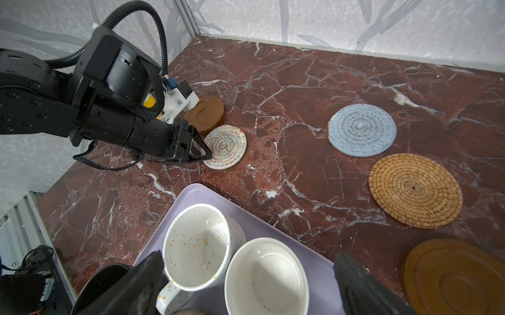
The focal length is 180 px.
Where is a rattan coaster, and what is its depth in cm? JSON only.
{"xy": [416, 190], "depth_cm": 25.6}
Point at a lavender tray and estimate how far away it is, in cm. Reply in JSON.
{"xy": [325, 301], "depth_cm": 22.9}
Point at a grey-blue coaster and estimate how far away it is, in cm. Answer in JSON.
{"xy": [362, 127], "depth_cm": 32.0}
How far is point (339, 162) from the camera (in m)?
0.309
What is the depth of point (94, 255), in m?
0.359
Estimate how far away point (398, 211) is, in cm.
25.0
